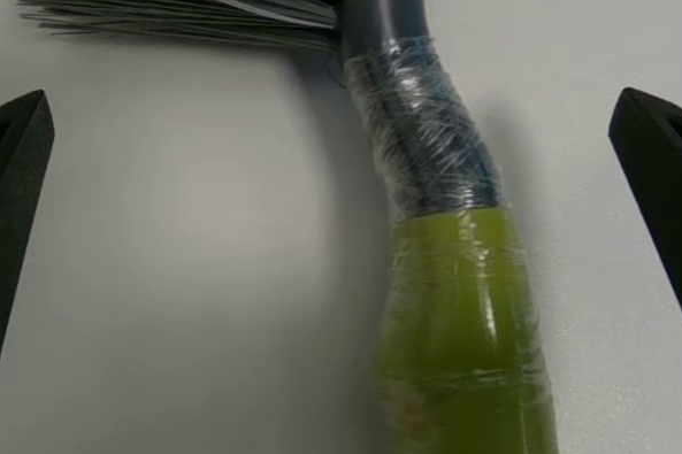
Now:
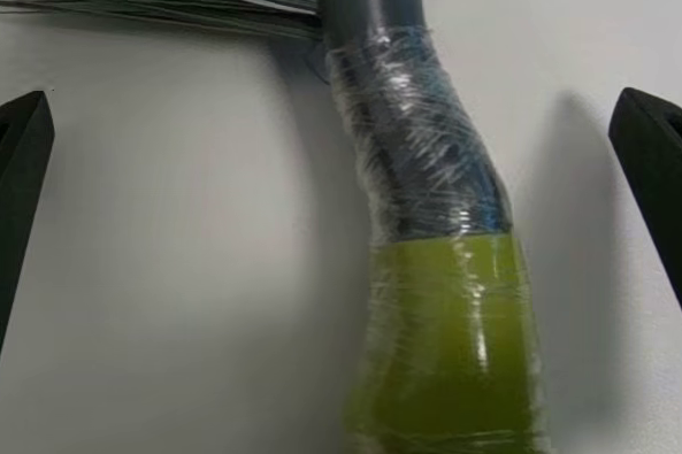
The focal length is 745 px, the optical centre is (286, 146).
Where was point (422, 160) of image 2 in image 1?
[431, 148]
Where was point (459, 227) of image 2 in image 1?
[465, 202]
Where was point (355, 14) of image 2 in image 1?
[370, 27]
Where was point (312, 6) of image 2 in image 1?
[331, 21]
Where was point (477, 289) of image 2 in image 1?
[482, 253]
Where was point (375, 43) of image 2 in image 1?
[388, 51]
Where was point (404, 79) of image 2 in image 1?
[413, 81]
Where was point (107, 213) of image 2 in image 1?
[153, 207]
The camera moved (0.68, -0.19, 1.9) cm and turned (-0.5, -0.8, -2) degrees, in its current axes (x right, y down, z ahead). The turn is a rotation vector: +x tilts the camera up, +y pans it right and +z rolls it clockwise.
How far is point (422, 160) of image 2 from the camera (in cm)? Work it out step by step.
Match in image 1: (431, 148)
Lens distortion: small
Without the rotation = (431, 148) rotated by (0.5, 0.8, 2) degrees = (442, 147)
Disparity in x = 442 − 422 = 20 px
Pixels from centre = 442 − 286 = 156 px
Depth = (focal length × move right − pixels from centre × move ahead) ÷ disparity = (745 × 0.68 − 156 × 1.9) ÷ 20 = (506.6 − 296.4) ÷ 20 = 210.2 ÷ 20 = 10.5 cm
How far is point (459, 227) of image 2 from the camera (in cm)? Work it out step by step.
Match in image 1: (465, 202)
Lens distortion: small
Without the rotation = (465, 202) rotated by (0.5, 0.8, 2) degrees = (474, 202)
Disparity in y = 202 − 227 = -25 px
Pixels from centre = 202 − 146 = 56 px
Depth = (focal length × move down − pixels from centre × move ahead) ÷ disparity = (745 × (-0.19) − 56 × 1.9) ÷ (-25) = (-141.55 − 106.4) ÷ (-25) = -247.95 ÷ (-25) = 9.9 cm
